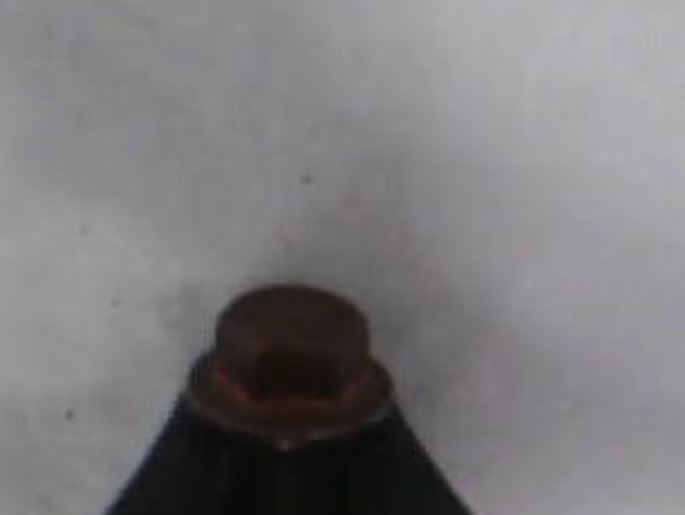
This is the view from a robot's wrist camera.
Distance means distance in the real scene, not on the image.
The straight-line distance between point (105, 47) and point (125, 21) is 0.3 cm.
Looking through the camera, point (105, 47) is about 10.9 cm away.
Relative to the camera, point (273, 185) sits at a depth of 11.3 cm.
